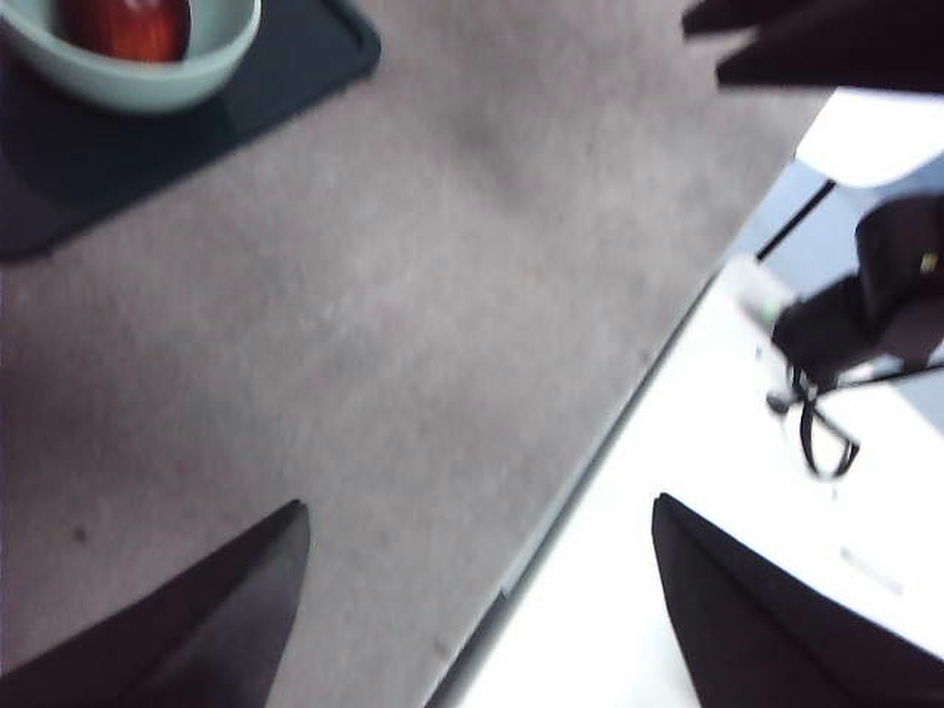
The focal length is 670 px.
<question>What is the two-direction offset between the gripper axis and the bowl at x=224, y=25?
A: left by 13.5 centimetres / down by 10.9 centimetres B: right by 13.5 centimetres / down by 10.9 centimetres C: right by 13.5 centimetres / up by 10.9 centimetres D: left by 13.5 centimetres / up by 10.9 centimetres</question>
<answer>D: left by 13.5 centimetres / up by 10.9 centimetres</answer>
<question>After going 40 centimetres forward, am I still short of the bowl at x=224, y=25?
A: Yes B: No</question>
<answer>B: No</answer>
